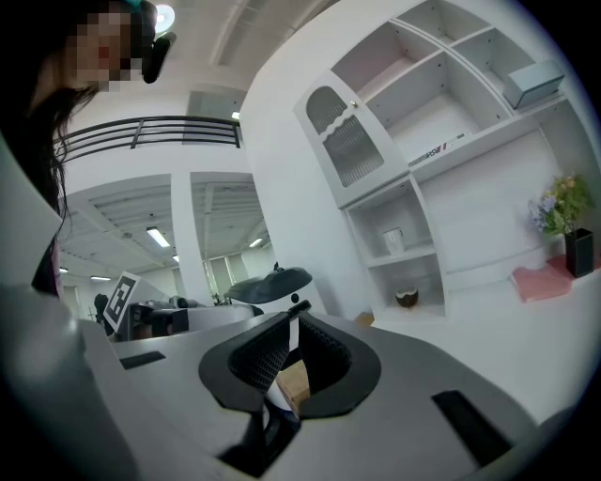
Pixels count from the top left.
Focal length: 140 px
Distance of the point at (201, 147) from the lens?
1.40 meters.
Please tell me whether the point at (238, 344) or the point at (231, 183) is farther from the camera.
The point at (231, 183).
How do the point at (279, 121) and the point at (410, 246) compare, which is closer to the camera?
The point at (410, 246).
Depth reading at the point at (240, 215)?
3.23 meters.
What's the z-distance of the point at (181, 174) from the camera?
1.22 meters.
